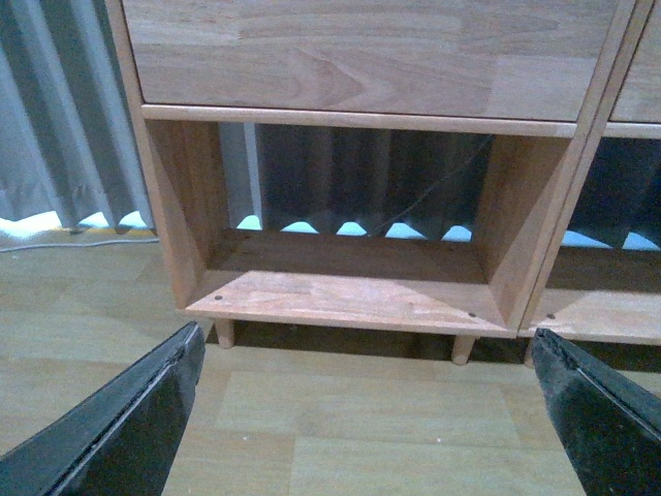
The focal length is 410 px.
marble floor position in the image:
can't see any marble floor
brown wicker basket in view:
no
